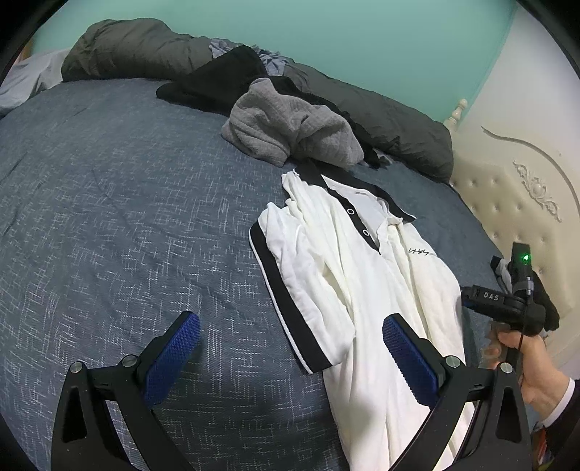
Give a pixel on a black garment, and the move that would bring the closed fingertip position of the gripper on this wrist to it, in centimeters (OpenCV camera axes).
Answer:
(224, 79), offset (-17.4, -47.4, 31.7)

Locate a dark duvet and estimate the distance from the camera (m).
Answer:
(391,119), 0.783 m

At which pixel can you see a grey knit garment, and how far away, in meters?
(290, 126), 0.354 meters

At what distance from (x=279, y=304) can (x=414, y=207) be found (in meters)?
0.59

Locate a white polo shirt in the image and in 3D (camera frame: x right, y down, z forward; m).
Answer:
[348,275], at (0.065, 0.033, 0.249)

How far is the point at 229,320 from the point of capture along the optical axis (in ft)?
0.57

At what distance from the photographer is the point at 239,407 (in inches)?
5.22

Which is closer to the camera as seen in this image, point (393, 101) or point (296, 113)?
point (296, 113)

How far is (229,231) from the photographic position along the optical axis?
0.776 feet

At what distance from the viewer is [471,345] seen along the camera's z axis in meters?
0.27

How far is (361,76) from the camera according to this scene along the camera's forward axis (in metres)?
0.84

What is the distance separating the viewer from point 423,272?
29.2 centimetres

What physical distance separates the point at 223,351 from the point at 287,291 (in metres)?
0.08

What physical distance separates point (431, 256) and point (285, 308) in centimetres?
27.1

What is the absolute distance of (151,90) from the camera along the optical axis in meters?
0.44

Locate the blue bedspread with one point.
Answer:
(108,224)

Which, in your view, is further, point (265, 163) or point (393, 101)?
point (393, 101)

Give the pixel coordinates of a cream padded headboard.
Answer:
[514,188]

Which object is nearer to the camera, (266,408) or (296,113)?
(266,408)

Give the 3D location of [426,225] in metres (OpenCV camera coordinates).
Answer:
(0.384, -0.059, 0.550)

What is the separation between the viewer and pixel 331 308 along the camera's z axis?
0.649 feet

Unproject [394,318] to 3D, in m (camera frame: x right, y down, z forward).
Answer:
(0.053, 0.037, 0.102)

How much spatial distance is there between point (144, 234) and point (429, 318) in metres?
0.36
